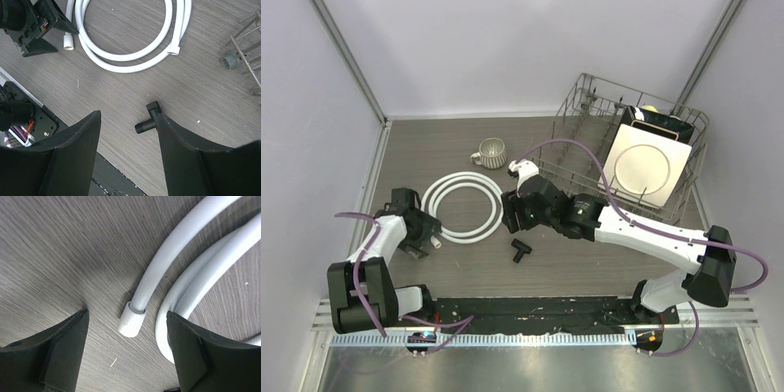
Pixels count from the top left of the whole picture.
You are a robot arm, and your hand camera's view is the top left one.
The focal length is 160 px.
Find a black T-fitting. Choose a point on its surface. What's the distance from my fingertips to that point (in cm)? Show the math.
Where the fingertips would meet: at (128, 117), depth ≈ 14.9 cm
Black T-fitting: at (146, 124), depth ≈ 32.1 cm
Ahead = object depth − fingertip depth = 32.1 − 14.9 = 17.2 cm
Right of the fingertips ≈ 3.3 cm
Down from the fingertips ≈ 3.5 cm
Straight-line distance = √(ahead² + right² + down²) = √(17.2² + 3.3² + 3.5²) = 17.9 cm
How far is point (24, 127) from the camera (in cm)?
40.6
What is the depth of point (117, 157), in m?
0.355
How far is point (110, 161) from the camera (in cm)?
36.0
